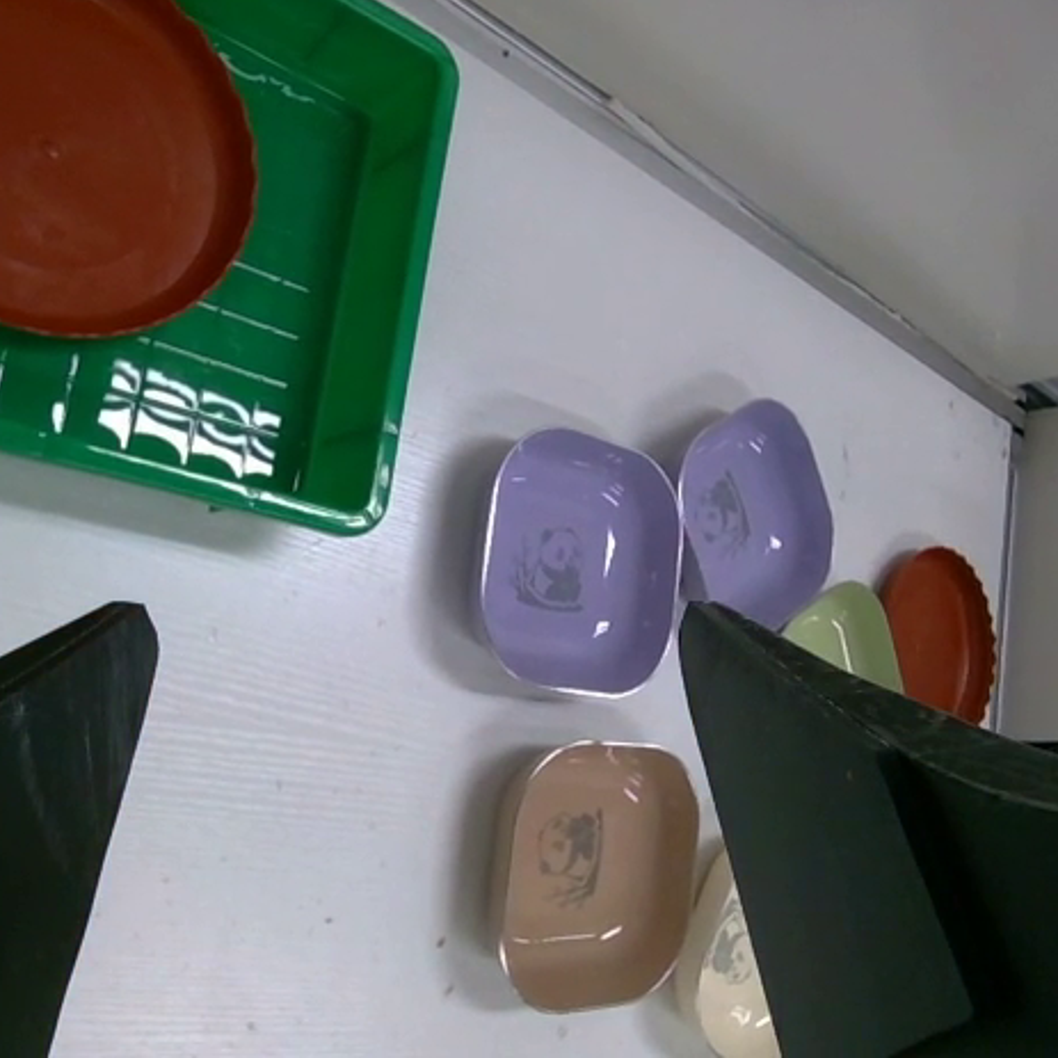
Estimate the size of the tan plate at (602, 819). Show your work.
Physical size ≈ 14.5 cm
Opposite edges: (585, 1009), (604, 742)
Size in the image = √((604 - 585)² + (1009 - 742)²) = 268 px
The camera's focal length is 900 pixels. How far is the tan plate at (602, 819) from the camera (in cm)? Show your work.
Distance from the camera = focal length · physical size / size in the image = 900 · 14.5 / 268 = 48.7 cm
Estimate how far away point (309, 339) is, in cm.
44.4
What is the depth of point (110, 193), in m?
0.389
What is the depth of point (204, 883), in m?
0.403
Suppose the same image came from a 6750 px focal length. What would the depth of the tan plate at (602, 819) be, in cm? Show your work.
Distance from the camera = focal length · physical size / size in the image = 6750 · 14.5 / 268 = 365.2 cm
